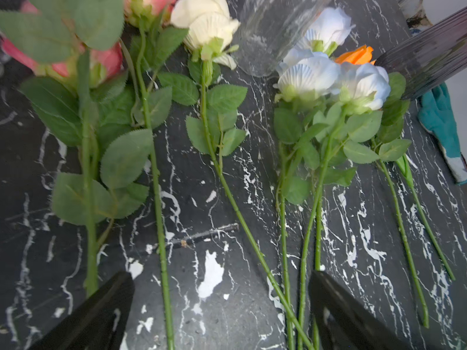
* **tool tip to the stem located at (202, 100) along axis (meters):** 0.17
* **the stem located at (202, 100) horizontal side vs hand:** left
